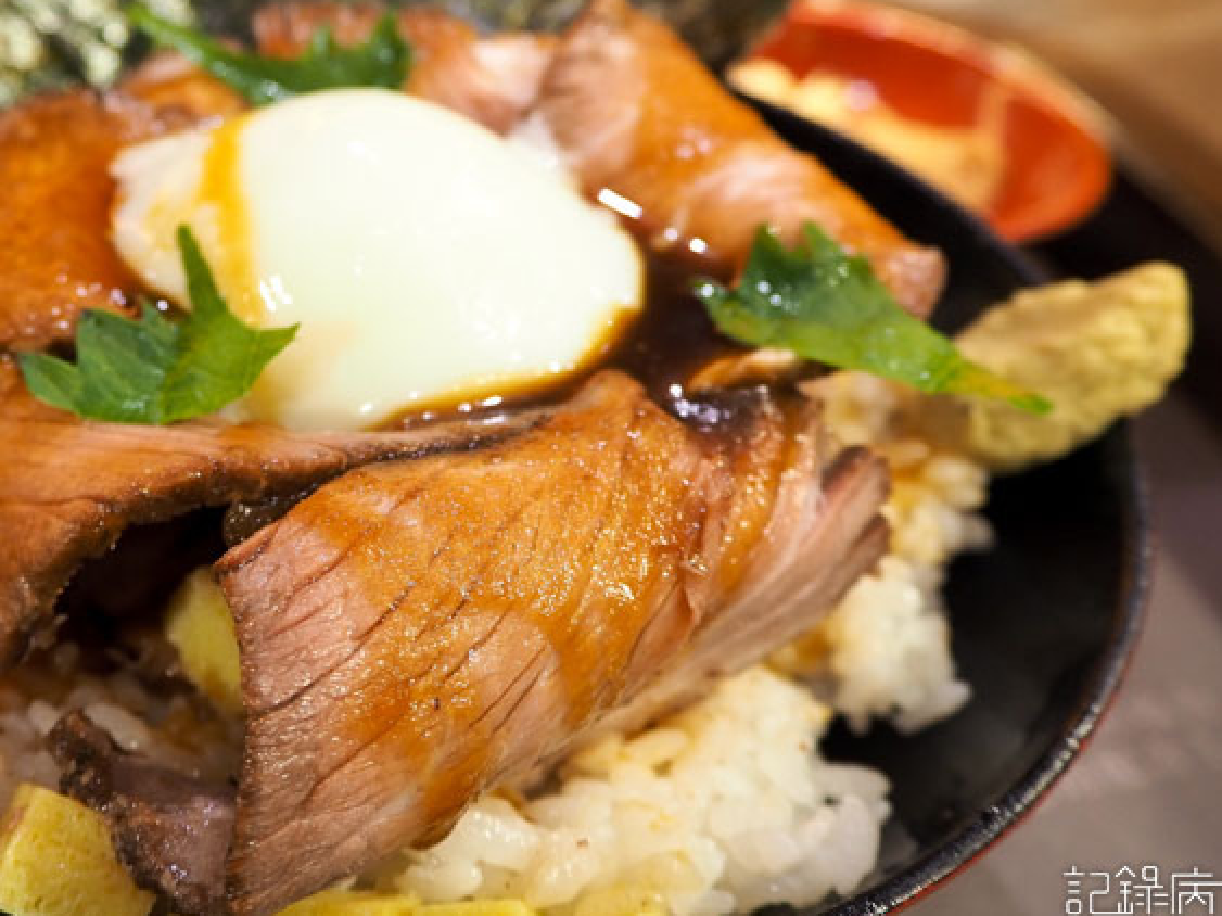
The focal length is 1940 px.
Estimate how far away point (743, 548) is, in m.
0.18
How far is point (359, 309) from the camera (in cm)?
19.3
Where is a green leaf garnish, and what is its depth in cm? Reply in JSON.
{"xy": [845, 317], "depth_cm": 19.7}
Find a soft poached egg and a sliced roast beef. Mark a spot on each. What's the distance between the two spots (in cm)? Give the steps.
Soft poached egg: pixel (383, 255), depth ≈ 19.5 cm
Sliced roast beef: pixel (489, 626), depth ≈ 16.4 cm
Gap in the image plane ≈ 3.2 cm
Depth gap = 19.5 - 16.4 = 3.1 cm
Total distance = sqrt(gap in the image plane^2 + depth gap^2) = sqrt(3.2^2 + 3.1^2) = 4.5 cm
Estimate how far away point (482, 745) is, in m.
0.16
